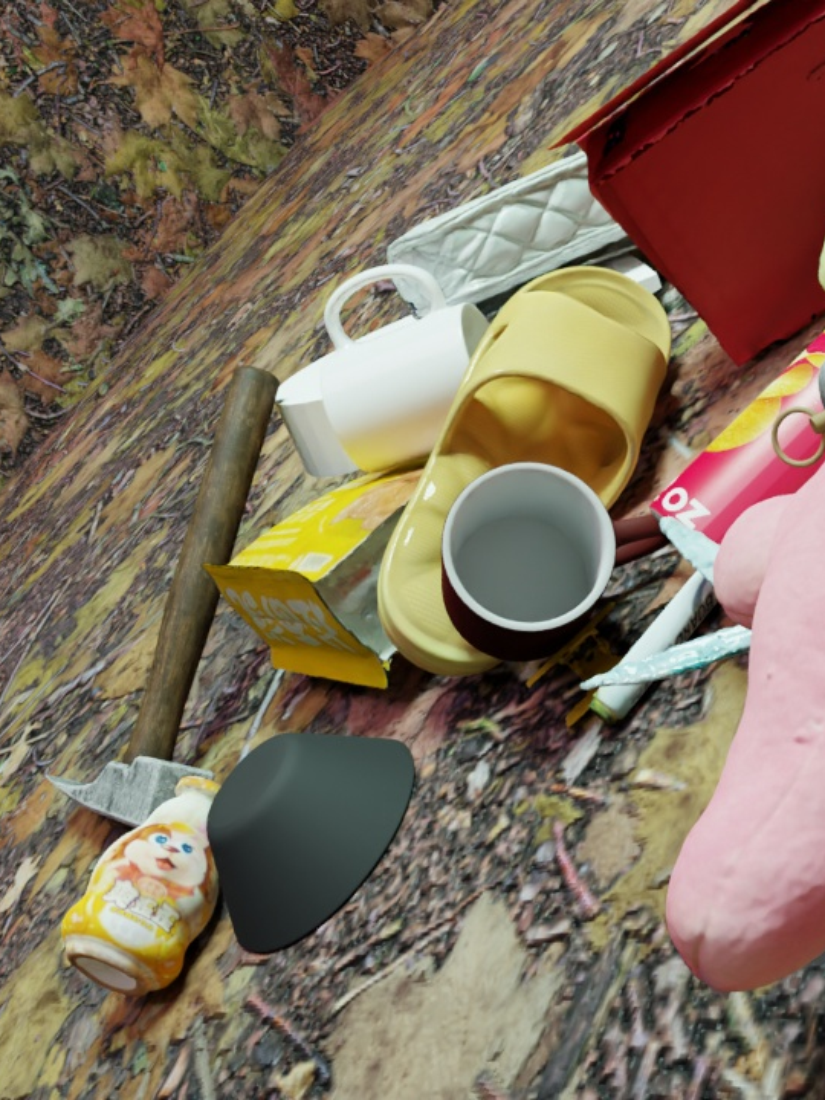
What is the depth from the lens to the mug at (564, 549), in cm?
62.4
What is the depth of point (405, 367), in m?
0.774
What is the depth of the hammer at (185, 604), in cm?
91.2
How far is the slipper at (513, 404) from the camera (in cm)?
71.5
